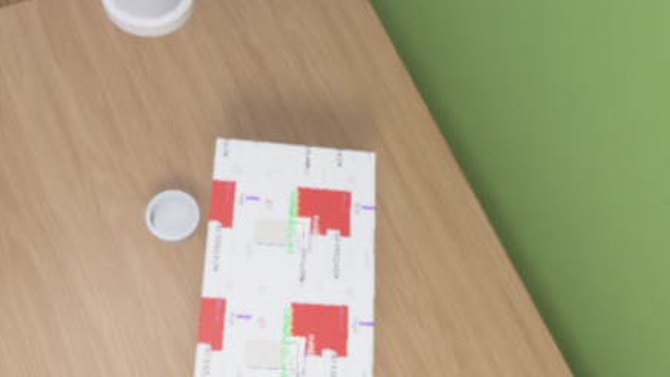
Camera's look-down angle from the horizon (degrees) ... 69
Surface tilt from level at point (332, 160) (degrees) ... 0
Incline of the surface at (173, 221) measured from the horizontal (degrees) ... 0
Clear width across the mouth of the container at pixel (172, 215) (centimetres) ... 3.9
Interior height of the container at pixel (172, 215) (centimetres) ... 2.0
